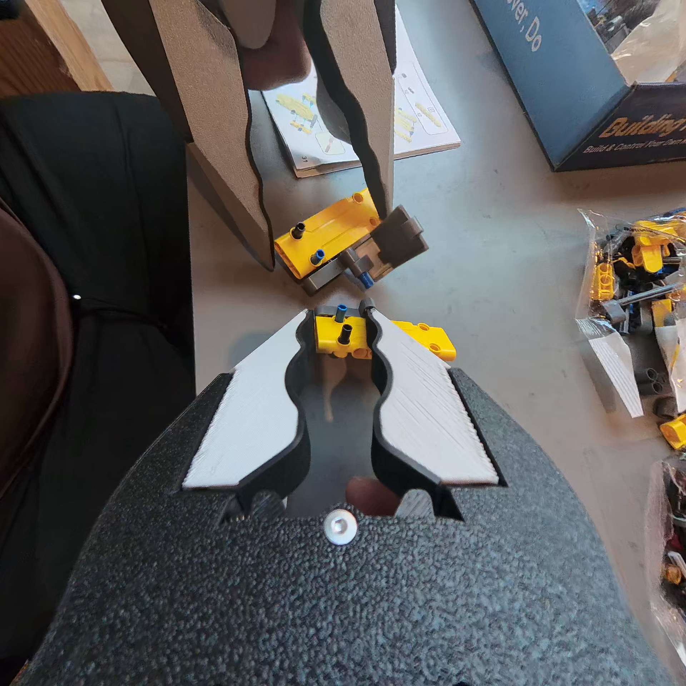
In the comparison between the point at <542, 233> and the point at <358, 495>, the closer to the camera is the point at <358, 495>.
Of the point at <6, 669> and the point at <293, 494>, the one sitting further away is the point at <6, 669>.
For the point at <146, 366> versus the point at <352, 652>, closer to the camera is the point at <352, 652>.
